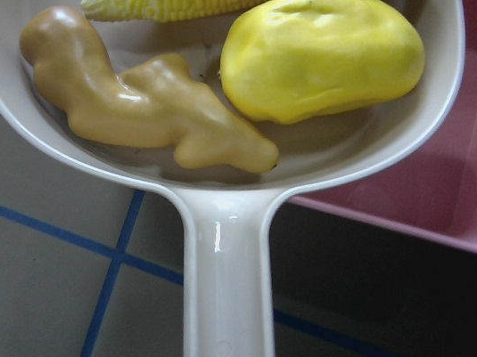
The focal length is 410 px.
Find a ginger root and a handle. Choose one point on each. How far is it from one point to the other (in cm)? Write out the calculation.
Ginger root: at (152, 106), depth ≈ 18.2 cm
Handle: at (228, 311), depth ≈ 13.2 cm
Difference across the image ≈ 7.8 cm
Depth difference = 18.2 - 13.2 = 5.0 cm
Total distance = √(difference across the image² + depth difference²) = √(7.8² + 5.0²) = 9.3 cm
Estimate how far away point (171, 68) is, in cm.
18.7
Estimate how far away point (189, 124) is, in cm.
18.0
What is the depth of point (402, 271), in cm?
34.4
